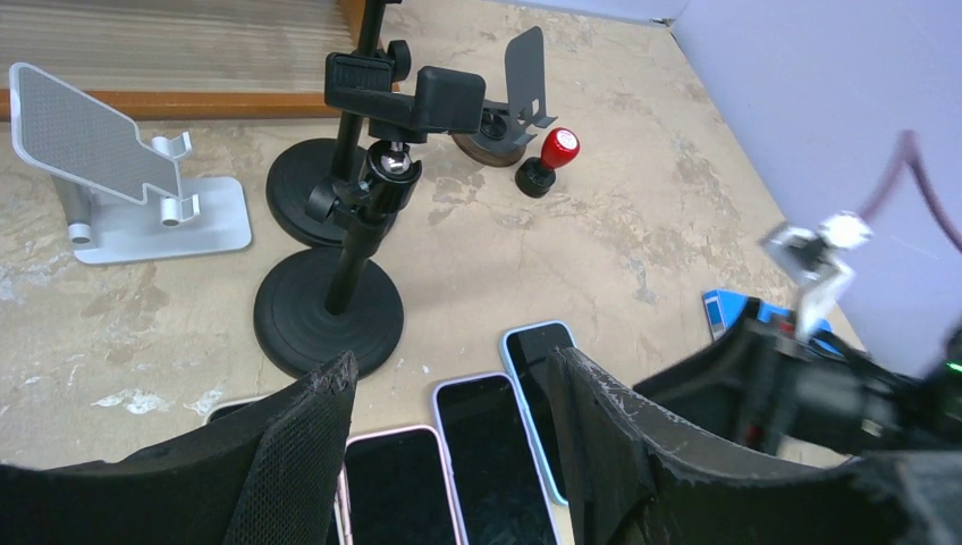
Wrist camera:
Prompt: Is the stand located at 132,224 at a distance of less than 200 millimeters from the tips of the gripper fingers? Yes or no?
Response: no

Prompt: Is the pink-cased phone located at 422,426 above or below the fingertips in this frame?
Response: below

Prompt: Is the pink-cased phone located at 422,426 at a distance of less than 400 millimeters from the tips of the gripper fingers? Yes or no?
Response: yes

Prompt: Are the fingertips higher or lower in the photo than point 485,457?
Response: higher

